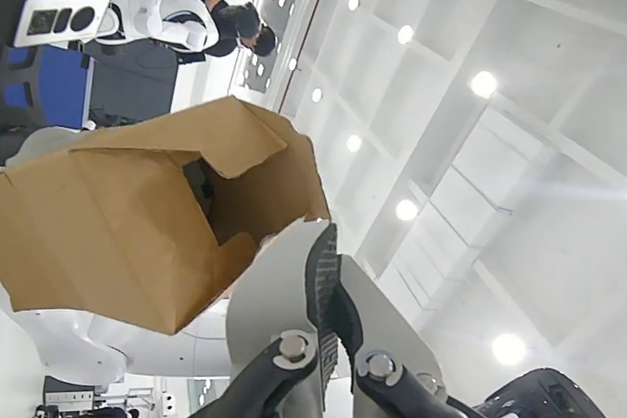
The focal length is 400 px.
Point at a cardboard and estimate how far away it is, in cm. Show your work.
Location: (100, 225)
Opposite edges: (108, 129), (193, 318)
Size in the image = √((193 − 108)² + (318 − 129)²) = 207 px
Real size ≈ 8.0 cm
Distance = focal length × real size / size in the image = 400 × 8.0 / 207 = 15.5 cm
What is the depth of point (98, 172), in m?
0.140
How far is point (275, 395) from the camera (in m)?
0.082
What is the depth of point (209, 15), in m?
2.093
